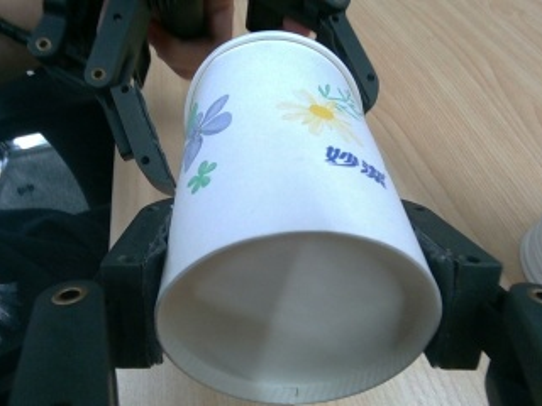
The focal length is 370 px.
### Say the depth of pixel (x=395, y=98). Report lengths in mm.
315

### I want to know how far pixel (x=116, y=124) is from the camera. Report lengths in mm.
129

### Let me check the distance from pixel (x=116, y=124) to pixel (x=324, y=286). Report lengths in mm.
99

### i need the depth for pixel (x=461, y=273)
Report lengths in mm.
69

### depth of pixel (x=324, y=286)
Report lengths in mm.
69

